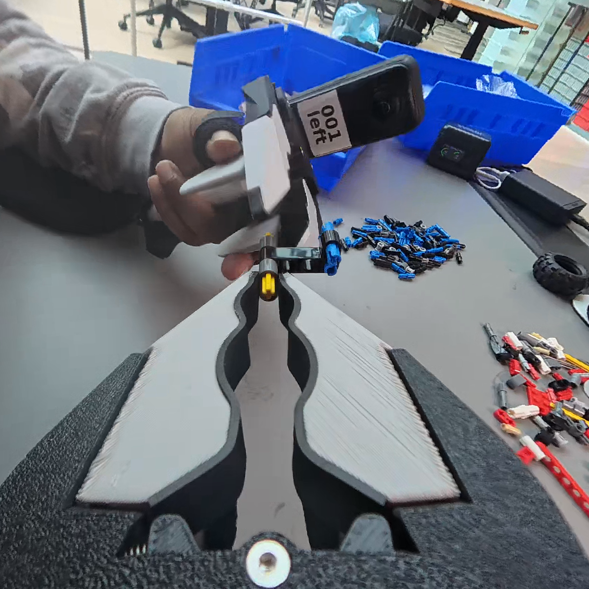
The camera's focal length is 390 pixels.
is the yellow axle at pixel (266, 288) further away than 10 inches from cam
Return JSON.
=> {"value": false}
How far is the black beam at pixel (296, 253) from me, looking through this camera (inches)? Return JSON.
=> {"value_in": 6.0}
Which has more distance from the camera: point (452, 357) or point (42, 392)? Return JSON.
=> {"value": "point (452, 357)"}
